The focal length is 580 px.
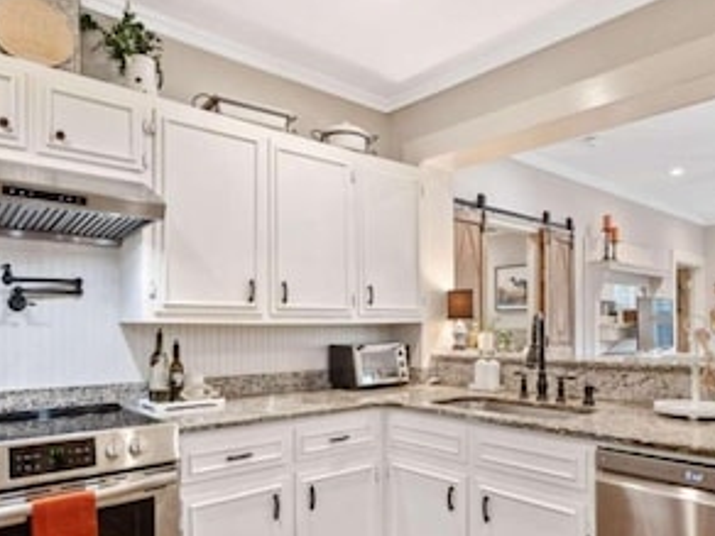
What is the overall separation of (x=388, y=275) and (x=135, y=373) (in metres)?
1.48

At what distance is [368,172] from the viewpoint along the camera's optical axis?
3.42 meters

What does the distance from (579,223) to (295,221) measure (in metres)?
3.66

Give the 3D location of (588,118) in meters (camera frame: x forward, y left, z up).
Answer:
(2.99, -1.16, 0.72)

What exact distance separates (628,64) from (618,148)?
2472 millimetres

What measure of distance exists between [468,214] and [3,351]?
10.5 ft

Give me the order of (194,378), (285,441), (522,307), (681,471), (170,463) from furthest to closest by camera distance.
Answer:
(522,307), (194,378), (285,441), (170,463), (681,471)

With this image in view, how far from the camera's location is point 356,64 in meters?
3.55

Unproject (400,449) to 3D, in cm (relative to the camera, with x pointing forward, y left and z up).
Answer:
(270, -21, -88)

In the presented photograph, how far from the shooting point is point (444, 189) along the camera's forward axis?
3836mm

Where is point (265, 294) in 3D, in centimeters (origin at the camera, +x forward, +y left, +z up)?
(292, 45, -16)

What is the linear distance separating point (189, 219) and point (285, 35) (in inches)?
45.9

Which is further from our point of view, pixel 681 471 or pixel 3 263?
pixel 3 263

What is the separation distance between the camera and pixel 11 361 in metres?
2.47

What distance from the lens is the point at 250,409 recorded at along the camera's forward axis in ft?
8.40

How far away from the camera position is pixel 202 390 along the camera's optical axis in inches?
110

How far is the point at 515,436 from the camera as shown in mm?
2202

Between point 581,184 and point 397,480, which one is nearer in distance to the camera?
point 397,480

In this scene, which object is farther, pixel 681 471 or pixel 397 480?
pixel 397 480

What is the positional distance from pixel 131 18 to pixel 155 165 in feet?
2.19

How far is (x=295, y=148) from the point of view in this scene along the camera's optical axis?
10.2 ft

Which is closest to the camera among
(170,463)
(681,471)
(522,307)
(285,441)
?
(681,471)

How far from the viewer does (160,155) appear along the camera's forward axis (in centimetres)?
263
